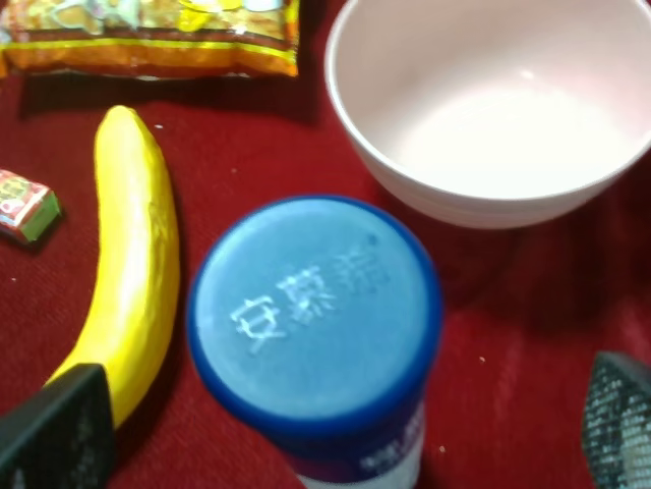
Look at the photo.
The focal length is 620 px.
depth reading for the spot at (463, 251) - 30.0 cm
point-to-point distance the spot at (204, 306)–the spot at (463, 251) - 20.6 cm
camera-to-spot at (416, 143) distance - 32.4 cm
